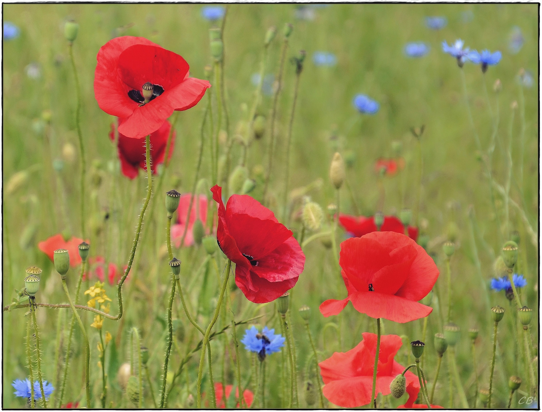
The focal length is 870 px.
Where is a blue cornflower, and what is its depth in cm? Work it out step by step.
Position in the image: (262, 341)
Opposite edges: (241, 339), (283, 344)
Span in the image = √((283 - 241)² + (344 - 339)²) = 42 px
Real span ≈ 2.9 cm
Depth = focal length · real span / span in the image = 870 · 2.9 / 42 = 60.1 cm
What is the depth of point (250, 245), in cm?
49.4
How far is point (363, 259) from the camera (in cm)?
49.2
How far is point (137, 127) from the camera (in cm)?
46.5
